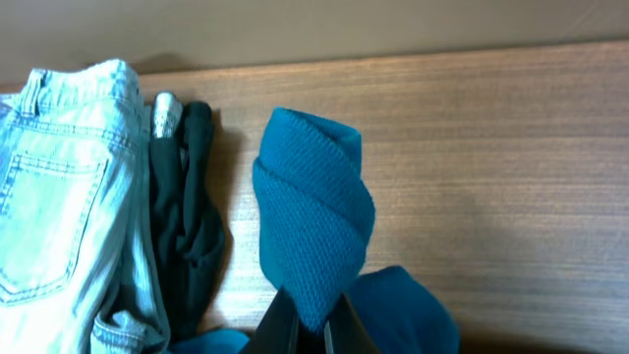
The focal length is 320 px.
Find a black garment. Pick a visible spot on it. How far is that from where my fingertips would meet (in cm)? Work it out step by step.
Where the fingertips would meet: at (311, 291), depth ≈ 9.5 cm
Black garment: at (187, 226), depth ≈ 29.0 cm
Forward = object depth − fingertip depth = 29.0 − 9.5 = 19.5 cm
Right of the fingertips ≈ -11.6 cm
Down from the fingertips ≈ 1.1 cm
Distance = √(forward² + right² + down²) = √(19.5² + (-11.6)² + 1.1²) = 22.7 cm
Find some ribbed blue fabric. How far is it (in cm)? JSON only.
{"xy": [317, 210], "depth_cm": 8.6}
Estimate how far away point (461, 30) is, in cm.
29.4
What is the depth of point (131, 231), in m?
0.273
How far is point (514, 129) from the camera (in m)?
0.291
